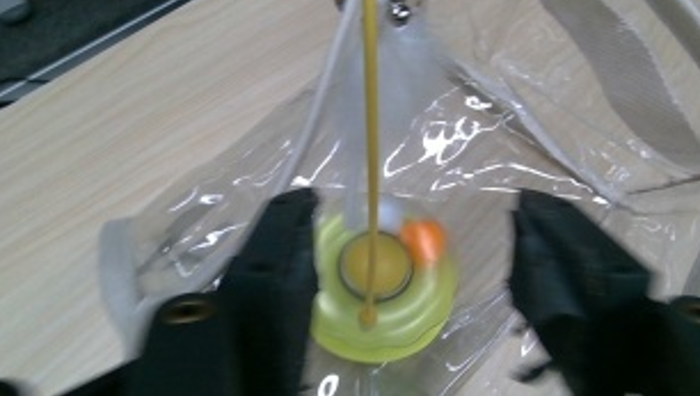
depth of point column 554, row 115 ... 34.8cm
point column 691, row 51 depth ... 14.1cm
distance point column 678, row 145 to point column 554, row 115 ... 18.1cm
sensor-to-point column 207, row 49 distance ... 37.2cm
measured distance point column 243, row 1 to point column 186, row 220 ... 18.5cm
